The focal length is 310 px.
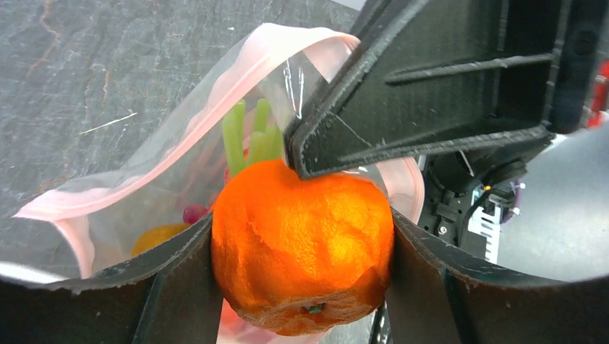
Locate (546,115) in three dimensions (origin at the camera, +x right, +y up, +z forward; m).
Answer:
(0.074, 0.018, 0.095)

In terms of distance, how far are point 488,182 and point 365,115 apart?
29.6 centimetres

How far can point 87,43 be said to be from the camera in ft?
1.431

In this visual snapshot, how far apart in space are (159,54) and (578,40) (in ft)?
1.588

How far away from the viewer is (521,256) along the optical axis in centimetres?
40.3

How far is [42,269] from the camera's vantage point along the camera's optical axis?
0.314m

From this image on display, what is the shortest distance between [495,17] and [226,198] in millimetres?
103

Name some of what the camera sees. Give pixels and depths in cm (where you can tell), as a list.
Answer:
- orange [301,244]: 9.2 cm
- open zip-top bag [143,179]

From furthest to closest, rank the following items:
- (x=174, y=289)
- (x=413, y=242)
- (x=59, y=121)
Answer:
1. (x=59, y=121)
2. (x=413, y=242)
3. (x=174, y=289)

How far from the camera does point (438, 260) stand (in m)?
0.082

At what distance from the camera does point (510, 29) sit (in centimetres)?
9.5

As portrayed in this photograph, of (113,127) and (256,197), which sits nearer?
(256,197)

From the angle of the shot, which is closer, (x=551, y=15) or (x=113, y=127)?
(x=551, y=15)

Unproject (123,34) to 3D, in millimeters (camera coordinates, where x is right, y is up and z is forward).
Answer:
(-274, 203, 452)

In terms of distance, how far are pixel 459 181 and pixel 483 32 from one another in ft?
1.064

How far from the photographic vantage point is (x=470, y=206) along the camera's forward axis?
1.357 feet

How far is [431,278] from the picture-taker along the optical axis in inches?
3.07

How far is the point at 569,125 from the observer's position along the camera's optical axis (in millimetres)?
94
